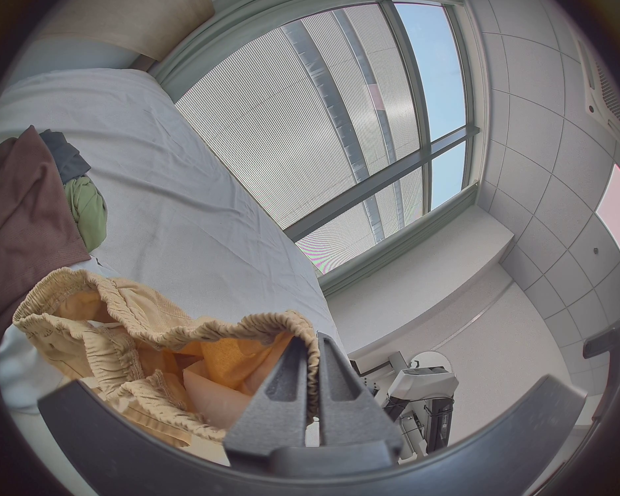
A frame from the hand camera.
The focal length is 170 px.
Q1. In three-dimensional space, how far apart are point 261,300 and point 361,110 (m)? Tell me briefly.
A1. The distance of point 261,300 from point 361,110 is about 1.42 m.

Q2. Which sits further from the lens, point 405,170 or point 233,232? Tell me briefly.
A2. As for point 233,232 and point 405,170, the farther away is point 405,170.

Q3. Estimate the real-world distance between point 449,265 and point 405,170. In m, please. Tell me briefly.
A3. Straight-line distance, point 449,265 to point 405,170: 1.34 m.

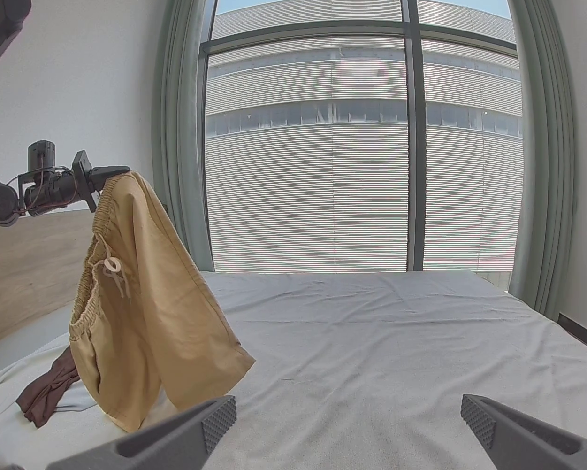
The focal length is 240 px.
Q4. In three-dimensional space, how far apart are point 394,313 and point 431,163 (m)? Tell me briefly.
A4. The distance of point 394,313 from point 431,163 is about 1.00 m.

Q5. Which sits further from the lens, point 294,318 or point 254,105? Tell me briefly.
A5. As for point 254,105 and point 294,318, the farther away is point 254,105.

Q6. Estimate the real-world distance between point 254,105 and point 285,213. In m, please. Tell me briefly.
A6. Straight-line distance, point 254,105 to point 285,213: 0.77 m.

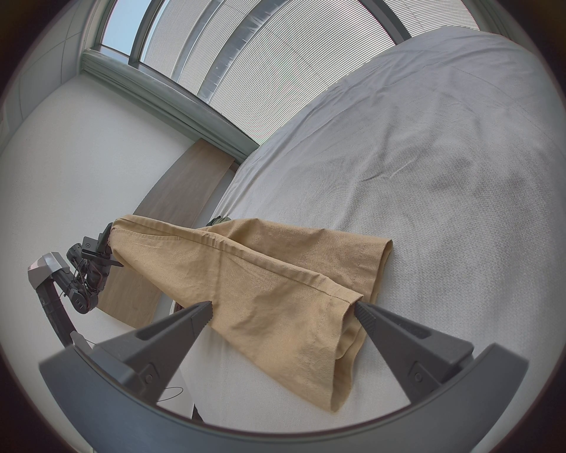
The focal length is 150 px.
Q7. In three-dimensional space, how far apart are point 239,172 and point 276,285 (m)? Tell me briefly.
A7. The distance of point 239,172 from point 276,285 is about 1.15 m.

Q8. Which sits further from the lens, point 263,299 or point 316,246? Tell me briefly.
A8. As for point 316,246 and point 263,299, the farther away is point 316,246.

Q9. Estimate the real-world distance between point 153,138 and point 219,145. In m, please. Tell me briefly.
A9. Straight-line distance, point 153,138 to point 219,145: 0.60 m.

